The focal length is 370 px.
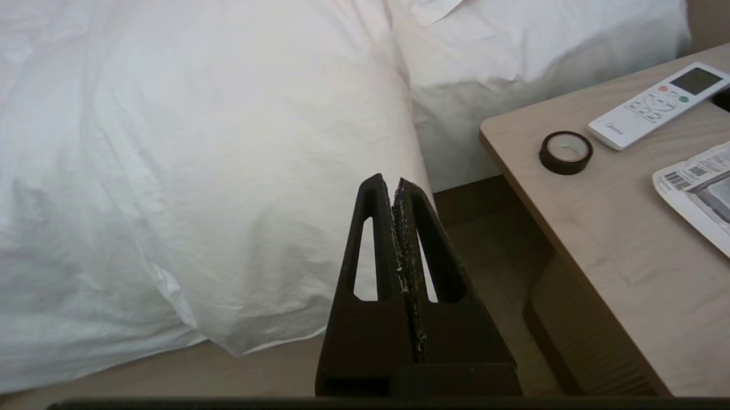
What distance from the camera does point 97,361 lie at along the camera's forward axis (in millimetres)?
642

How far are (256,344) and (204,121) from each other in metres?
0.376

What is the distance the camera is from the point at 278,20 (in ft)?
1.395

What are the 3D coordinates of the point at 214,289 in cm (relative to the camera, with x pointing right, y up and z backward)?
(-20.2, -11.2, -48.4)

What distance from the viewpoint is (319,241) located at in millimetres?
438

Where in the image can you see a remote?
[658,105]

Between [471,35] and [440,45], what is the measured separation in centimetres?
4.8

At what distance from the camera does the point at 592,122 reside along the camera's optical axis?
1.515 ft

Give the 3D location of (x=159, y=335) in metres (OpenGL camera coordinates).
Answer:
(-0.359, -0.227, -0.630)

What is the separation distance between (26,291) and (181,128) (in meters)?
0.351

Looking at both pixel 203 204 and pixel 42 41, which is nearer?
pixel 203 204

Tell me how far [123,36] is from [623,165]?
63.8cm

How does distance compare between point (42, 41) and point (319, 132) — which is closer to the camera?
point (319, 132)

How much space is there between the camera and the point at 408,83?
18.05 inches

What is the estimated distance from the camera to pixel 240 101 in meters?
0.416

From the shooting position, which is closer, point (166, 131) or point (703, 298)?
point (703, 298)

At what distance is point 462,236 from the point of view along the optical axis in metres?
0.992

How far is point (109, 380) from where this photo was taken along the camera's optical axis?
84.6 cm
